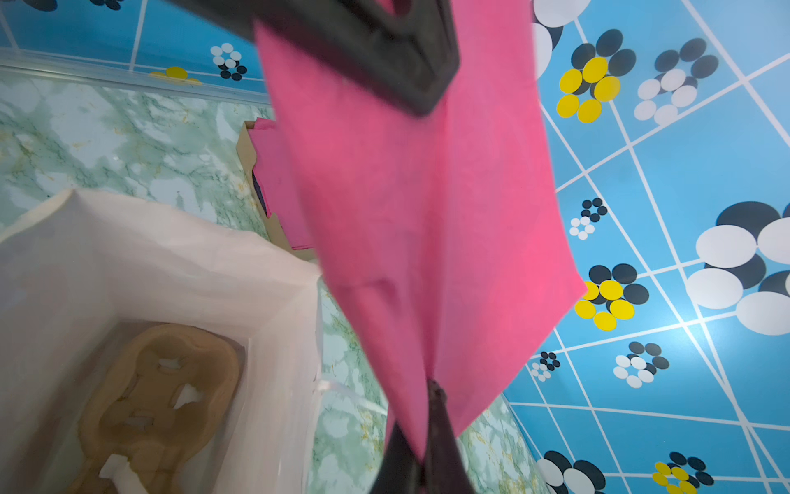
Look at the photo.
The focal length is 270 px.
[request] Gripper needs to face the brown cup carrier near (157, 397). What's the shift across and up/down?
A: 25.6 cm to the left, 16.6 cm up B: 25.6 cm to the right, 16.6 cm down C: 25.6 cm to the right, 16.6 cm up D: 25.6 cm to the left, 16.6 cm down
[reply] D
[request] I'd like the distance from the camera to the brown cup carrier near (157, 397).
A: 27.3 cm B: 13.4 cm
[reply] A
